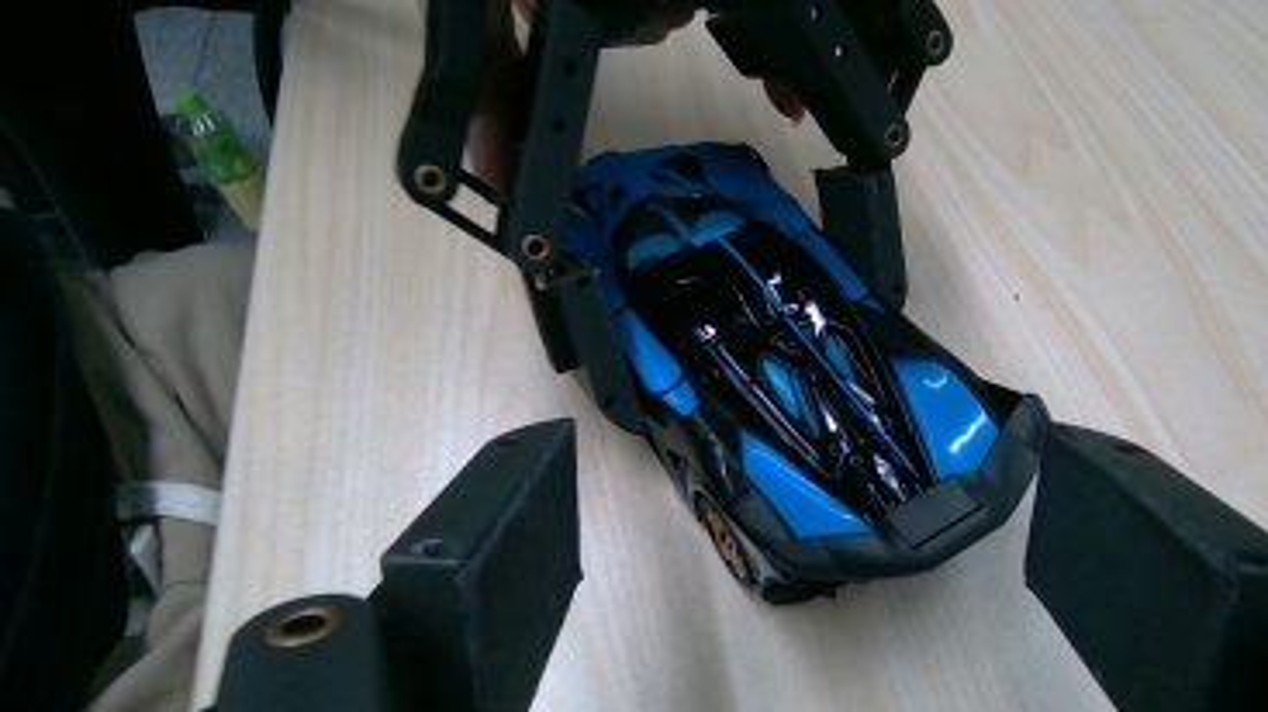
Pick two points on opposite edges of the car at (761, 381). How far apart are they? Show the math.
Physical span: about 6.6 cm
Opposite edges: (674, 483), (855, 274)
Apparent span = sqrt((855 - 674)^2 + (483 - 274)^2) = 276 px
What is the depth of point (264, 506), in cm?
17.0
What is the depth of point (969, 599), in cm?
16.5
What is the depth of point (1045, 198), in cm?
23.8
